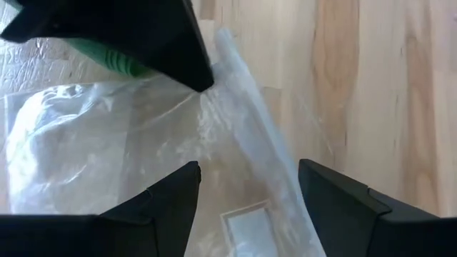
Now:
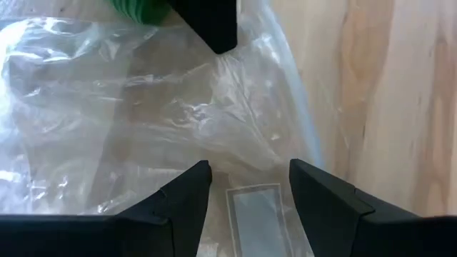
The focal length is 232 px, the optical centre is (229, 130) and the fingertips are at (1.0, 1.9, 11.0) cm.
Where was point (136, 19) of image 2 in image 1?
[128, 75]
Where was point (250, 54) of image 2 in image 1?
[226, 88]
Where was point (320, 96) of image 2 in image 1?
[299, 110]
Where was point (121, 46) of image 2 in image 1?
[115, 99]
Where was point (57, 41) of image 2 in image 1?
[66, 104]
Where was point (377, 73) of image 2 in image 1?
[352, 79]
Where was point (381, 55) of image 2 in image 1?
[354, 61]
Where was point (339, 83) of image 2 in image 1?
[316, 95]
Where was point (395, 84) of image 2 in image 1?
[371, 86]
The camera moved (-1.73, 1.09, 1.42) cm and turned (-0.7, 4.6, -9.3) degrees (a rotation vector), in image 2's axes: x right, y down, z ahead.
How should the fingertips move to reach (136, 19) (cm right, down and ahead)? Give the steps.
Same point in image 1: (128, 75)
Lens distortion: small
Corrected for the turn = (128, 75) rotated by (0.7, -4.6, 9.3) degrees = (116, 52)
Parallax in y = 52 − 19 = 33 px
Pixels from centre = 52 − 130 = -78 px
Depth = (focal length × move down − pixels from centre × move ahead) ÷ parallax = (232 × 1.09 − (-78) × 1.42) ÷ 33 = (252.88 − (-110.76)) ÷ 33 = 363.64 ÷ 33 = 11.0 cm
Right of the camera = (x − centre x) × depth ÷ focal length = (136 − 229) × 11.0 ÷ 232 = -4.4 cm
Down from the camera = (y − centre y) × depth ÷ focal length = (19 − 130) × 11.0 ÷ 232 = -5.3 cm
From the fingertips = (right, down, depth) − fingertips = (-4.4, -5.3, 11.0) − (1.0, 1.9, 11.0) = (-5.4, -7.2, 0.0) cm
Would the fingertips close on that exact spot? no
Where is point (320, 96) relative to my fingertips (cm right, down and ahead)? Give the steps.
Same point in image 1: (299, 110)
Lens distortion: small
Corrected for the turn = (299, 110) rotated by (0.7, -4.6, 9.3) degrees = (282, 117)
Parallax in x = 282 − 320 = -38 px
Pixels from centre = 282 − 229 = 53 px
Depth = (focal length × move right − pixels from centre × move ahead) ÷ parallax = (232 × (-1.73) − 53 × 1.42) ÷ (-38) = (-401.36 − 75.26) ÷ (-38) = -476.62 ÷ (-38) = 12.5 cm
Right of the camera = (x − centre x) × depth ÷ focal length = (320 − 229) × 12.5 ÷ 232 = 4.9 cm
Down from the camera = (y − centre y) × depth ÷ focal length = (96 − 130) × 12.5 ÷ 232 = -1.8 cm
From the fingertips = (right, down, depth) − fingertips = (4.9, -1.8, 12.5) − (1.0, 1.9, 11.0) = (3.9, -3.7, 1.5) cm
Would the fingertips close on that exact spot? no
